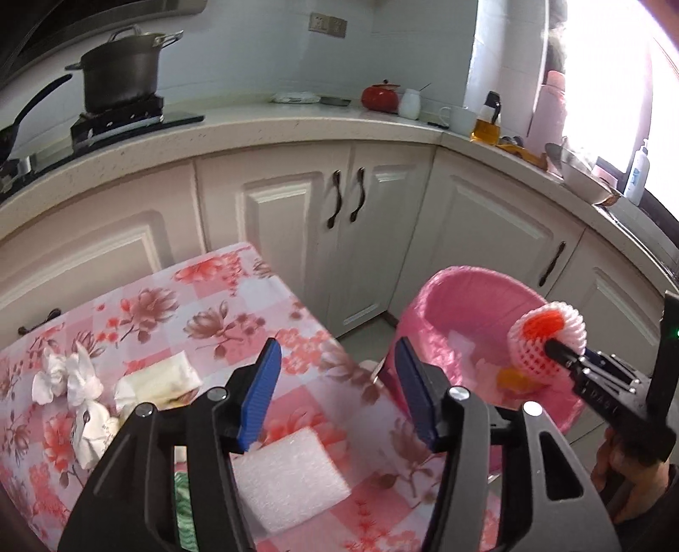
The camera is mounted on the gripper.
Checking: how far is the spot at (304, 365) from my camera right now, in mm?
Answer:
It's 264 mm away.
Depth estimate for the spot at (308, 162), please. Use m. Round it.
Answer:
Maybe 0.43 m.
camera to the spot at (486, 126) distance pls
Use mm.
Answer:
The depth is 628 mm.
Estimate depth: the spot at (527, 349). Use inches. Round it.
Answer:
About 8 in from the camera.
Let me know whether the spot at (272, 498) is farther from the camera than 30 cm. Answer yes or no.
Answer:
No.
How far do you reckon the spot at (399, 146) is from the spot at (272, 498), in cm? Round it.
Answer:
approx 64 cm
